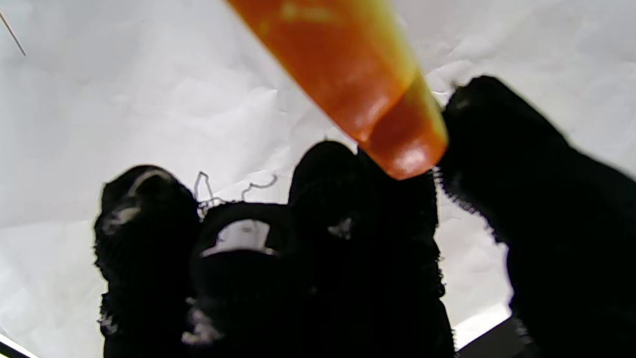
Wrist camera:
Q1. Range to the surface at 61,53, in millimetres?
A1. about 550 millimetres

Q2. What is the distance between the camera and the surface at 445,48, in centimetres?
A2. about 60.3 centimetres

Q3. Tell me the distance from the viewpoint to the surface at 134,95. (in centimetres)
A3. about 59.2 centimetres

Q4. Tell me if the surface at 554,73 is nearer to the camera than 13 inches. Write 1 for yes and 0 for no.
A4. 0

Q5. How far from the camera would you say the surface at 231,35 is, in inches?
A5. about 25.3 inches

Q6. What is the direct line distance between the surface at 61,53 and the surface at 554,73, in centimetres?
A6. about 79.2 centimetres

